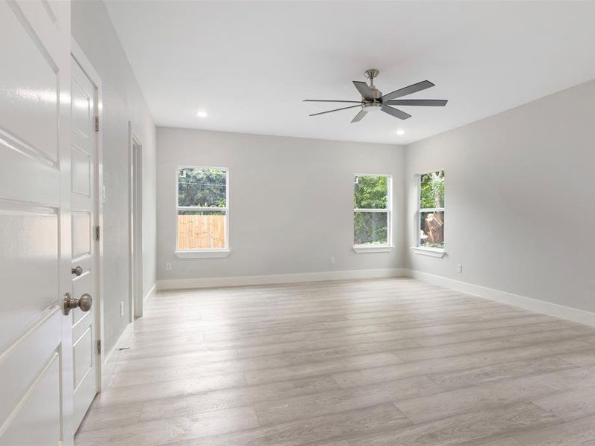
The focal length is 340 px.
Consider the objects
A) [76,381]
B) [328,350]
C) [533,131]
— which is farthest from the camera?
[533,131]

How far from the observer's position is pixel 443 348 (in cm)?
297

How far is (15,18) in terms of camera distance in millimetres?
633

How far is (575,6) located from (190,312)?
4.57m

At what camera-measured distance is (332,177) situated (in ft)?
20.8

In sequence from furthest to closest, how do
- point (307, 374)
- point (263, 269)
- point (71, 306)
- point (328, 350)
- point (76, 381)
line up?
point (263, 269)
point (328, 350)
point (307, 374)
point (76, 381)
point (71, 306)

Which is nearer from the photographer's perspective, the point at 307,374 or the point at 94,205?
the point at 94,205

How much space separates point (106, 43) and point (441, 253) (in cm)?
541

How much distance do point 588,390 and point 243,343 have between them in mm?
2621

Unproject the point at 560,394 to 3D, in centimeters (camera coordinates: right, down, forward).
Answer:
(173, 113, 219)

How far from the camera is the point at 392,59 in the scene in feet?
10.2

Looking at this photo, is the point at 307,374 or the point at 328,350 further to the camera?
the point at 328,350

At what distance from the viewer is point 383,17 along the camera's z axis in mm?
2485

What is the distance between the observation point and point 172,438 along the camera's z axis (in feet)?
5.81

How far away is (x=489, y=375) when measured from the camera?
2.45 metres

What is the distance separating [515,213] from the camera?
445cm

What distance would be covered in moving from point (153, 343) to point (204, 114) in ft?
10.2

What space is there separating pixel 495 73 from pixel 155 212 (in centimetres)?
488

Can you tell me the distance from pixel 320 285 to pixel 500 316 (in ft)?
8.87

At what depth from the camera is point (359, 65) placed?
322cm

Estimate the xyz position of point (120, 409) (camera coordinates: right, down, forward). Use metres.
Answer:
(-1.07, 1.13, 2.04)

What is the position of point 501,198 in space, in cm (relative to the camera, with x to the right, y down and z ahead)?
(285, -35, 464)

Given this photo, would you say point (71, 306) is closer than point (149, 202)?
Yes
